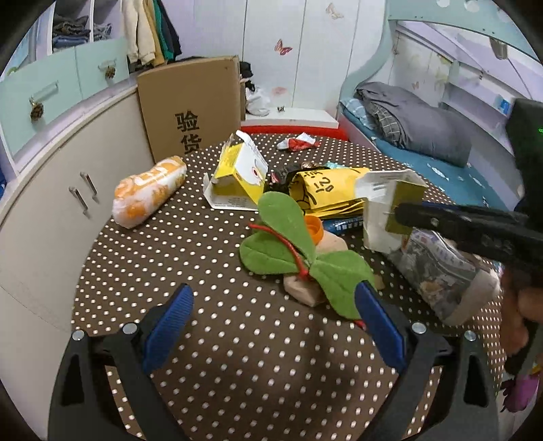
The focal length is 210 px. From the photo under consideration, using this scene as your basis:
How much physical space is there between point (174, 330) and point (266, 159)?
0.26 meters

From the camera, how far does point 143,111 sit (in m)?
0.69

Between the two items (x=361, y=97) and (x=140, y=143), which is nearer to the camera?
(x=140, y=143)

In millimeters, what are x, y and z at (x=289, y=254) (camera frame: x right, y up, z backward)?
(12, -21, -152)

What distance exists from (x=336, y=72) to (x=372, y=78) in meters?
0.32

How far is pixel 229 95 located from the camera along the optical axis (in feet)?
2.44

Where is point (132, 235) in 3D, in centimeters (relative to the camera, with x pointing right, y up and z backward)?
(-15.5, -1.0, -19.3)

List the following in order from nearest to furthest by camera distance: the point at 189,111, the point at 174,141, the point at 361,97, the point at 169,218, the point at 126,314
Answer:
the point at 126,314, the point at 169,218, the point at 189,111, the point at 174,141, the point at 361,97

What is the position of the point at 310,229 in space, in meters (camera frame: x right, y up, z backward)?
(0.032, -0.003, -0.179)

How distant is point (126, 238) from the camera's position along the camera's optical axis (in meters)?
0.19

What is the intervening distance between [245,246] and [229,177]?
0.07 meters

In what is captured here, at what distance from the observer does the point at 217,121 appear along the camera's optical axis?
0.83 metres

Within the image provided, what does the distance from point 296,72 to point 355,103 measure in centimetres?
49.7

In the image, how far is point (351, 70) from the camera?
1.19 m

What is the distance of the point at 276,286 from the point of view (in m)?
0.17

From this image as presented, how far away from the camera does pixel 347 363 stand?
0.412ft

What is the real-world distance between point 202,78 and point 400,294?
919 mm

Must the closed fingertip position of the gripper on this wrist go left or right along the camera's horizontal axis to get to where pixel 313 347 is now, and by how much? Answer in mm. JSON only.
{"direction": "right", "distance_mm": 30}

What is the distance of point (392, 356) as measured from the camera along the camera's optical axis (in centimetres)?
6.1

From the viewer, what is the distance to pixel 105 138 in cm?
50.3

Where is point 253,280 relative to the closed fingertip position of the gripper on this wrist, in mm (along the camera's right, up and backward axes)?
(-16, -11, -41)

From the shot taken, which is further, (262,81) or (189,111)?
(262,81)

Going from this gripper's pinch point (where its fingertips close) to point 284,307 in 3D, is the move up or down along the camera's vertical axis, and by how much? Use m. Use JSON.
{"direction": "down", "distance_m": 0.030}

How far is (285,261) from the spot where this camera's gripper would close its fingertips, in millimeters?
27

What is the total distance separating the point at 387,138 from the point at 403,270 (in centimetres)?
117.6

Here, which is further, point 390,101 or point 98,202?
point 390,101

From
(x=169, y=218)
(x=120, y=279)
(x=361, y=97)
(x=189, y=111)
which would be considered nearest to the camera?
(x=120, y=279)
